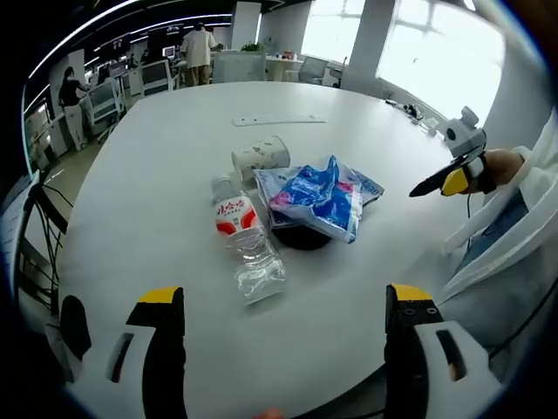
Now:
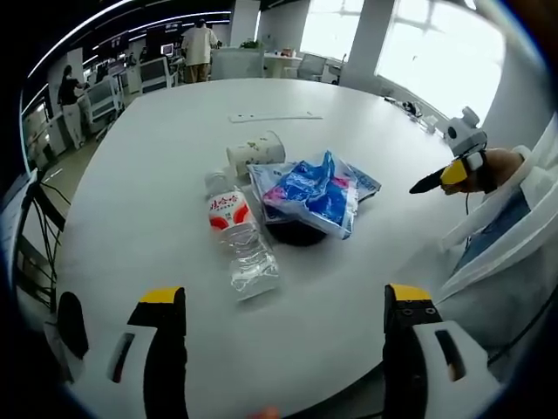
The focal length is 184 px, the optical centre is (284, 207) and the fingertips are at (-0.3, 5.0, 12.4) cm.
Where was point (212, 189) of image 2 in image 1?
[219, 194]
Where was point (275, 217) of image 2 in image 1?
[281, 222]
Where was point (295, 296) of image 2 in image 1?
[300, 299]
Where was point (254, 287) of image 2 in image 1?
[261, 291]
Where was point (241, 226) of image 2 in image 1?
[248, 231]
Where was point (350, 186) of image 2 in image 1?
[355, 190]
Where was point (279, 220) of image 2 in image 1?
[285, 225]
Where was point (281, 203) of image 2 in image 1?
[287, 208]
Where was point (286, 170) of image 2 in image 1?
[291, 175]
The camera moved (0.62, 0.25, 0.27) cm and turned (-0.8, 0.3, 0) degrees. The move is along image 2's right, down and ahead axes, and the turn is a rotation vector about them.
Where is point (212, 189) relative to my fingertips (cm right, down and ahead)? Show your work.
In image 1: (219, 194)
Lens distortion: small
Without the rotation = (219, 194) rotated by (0.8, -0.3, 0) degrees = (218, 191)
Parallax in x = 218 - 212 = 6 px, too small to triangulate
Depth ~ 23.2 cm
Right of the camera ~ -9.7 cm
Down from the camera ~ -2.4 cm
Offset = (right, down, depth) - fingertips = (-9.7, -2.4, 23.2) - (-0.3, 5.0, 12.4) = (-9.4, -7.4, 10.8) cm
Would closing now pinch that exact spot? no
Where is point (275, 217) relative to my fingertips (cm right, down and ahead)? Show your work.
In image 1: (281, 222)
Lens distortion: small
Without the rotation = (281, 222) rotated by (0.8, -0.3, 0) degrees = (280, 219)
Parallax in x = 280 - 275 = 5 px, too small to triangulate
Depth ~ 21.3 cm
Right of the camera = (x - centre x) * depth / focal length = (275 - 284) * 21.3 / 184 = -1.0 cm
Down from the camera = (y - centre y) * depth / focal length = (217 - 207) * 21.3 / 184 = 1.2 cm
Offset = (right, down, depth) - fingertips = (-1.0, 1.2, 21.3) - (-0.3, 5.0, 12.4) = (-0.7, -3.8, 8.9) cm
Would closing now pinch that exact spot? no
